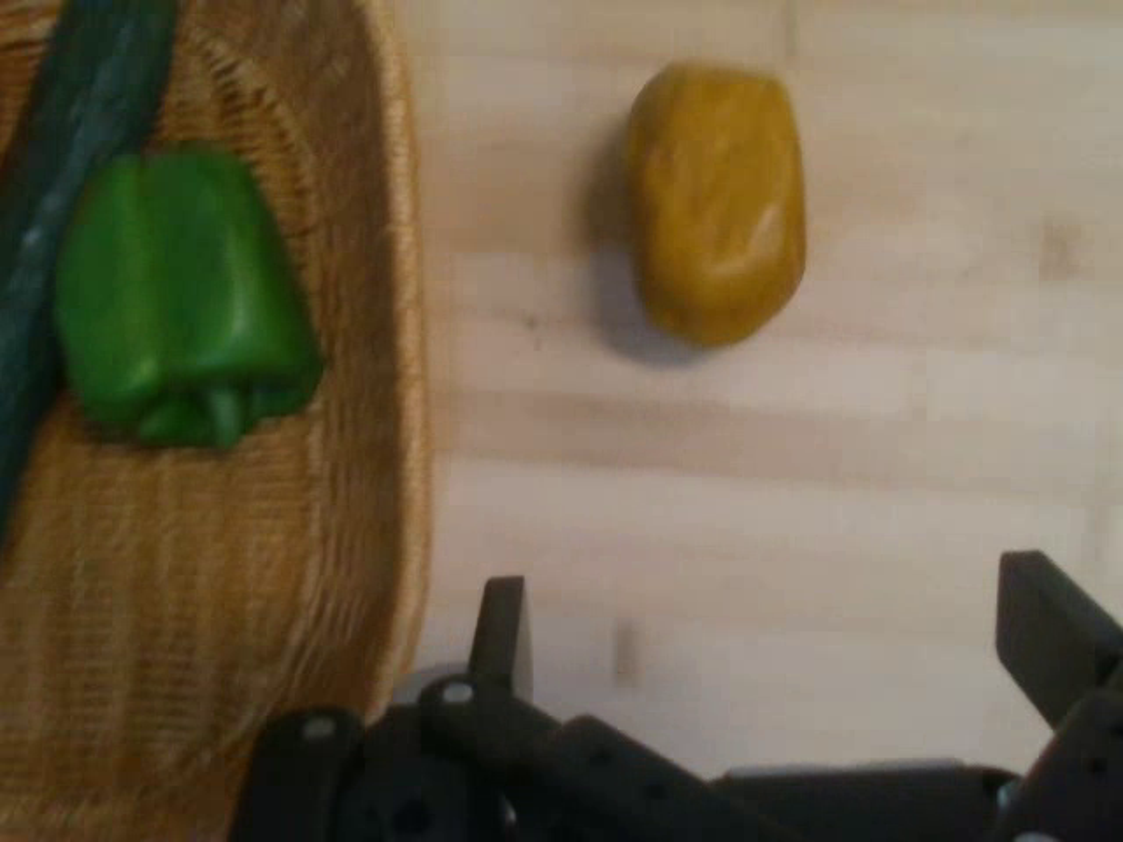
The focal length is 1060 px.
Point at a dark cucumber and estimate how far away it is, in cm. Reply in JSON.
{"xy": [71, 158], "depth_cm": 33.4}
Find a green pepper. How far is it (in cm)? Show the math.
Position in the image: (176, 299)
Edges: (129, 154), (218, 448)
Span in the image = √((218 - 129)² + (448 - 154)²) = 307 px
Physical span ≈ 9.1 cm
Depth = focal length · physical span / span in the image = 1060 · 9.1 / 307 = 31.4 cm
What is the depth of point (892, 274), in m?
0.370
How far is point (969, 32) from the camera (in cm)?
38.3
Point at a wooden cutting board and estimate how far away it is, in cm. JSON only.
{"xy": [790, 509], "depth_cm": 35.9}
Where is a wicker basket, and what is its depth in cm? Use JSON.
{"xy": [379, 351], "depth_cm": 31.9}
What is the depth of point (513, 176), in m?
0.378
